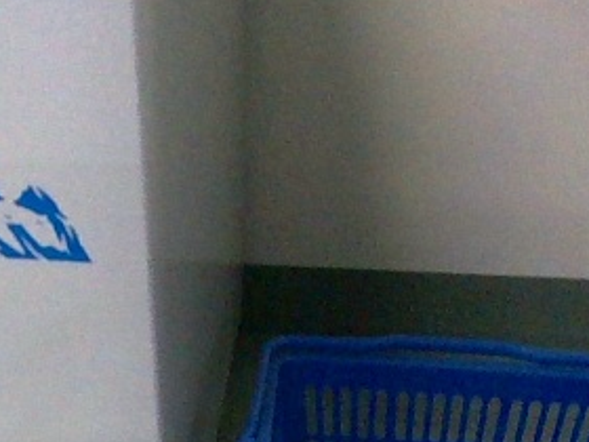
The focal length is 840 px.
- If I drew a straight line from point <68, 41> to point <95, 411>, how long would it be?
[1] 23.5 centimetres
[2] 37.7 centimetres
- [1]
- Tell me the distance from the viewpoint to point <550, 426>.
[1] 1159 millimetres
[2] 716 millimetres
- [2]
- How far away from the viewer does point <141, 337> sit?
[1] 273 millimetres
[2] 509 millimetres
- [2]
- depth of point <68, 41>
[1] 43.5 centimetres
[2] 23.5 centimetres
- [1]
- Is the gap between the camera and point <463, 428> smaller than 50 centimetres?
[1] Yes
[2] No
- [2]
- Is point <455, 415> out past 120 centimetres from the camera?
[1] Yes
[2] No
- [2]
